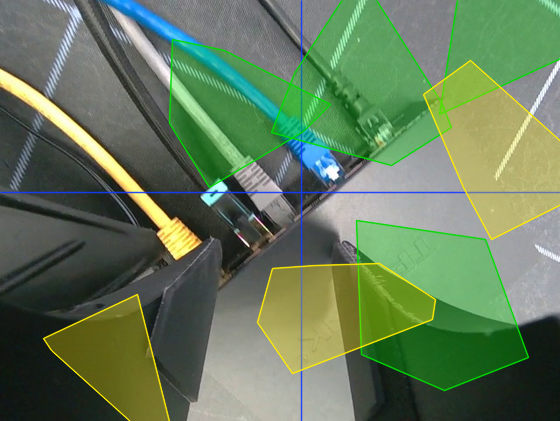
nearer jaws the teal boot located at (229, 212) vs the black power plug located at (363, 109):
The teal boot.
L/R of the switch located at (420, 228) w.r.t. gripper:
Right.
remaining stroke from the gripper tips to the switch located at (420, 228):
1.2 cm.
